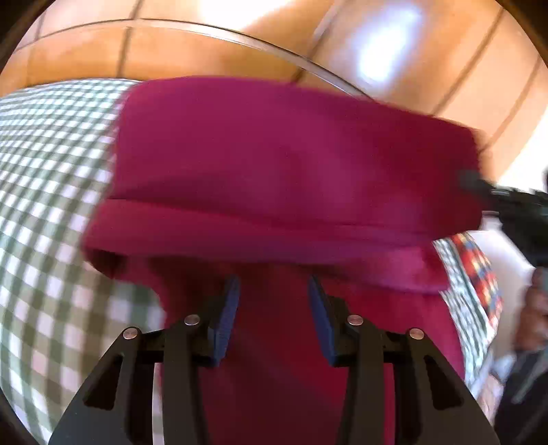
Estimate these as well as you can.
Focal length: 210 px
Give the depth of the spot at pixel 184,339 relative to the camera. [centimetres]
Approximately 6.1 cm.

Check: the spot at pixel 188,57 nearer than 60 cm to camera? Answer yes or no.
yes

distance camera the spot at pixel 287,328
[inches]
The spot at pixel 287,328 sits about 5.5 in away.

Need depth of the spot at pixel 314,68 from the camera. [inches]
It's about 13.1 in away.

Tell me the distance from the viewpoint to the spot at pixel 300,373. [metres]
About 0.122 m.

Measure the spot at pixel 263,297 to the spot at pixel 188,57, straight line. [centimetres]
roughly 43.9 cm

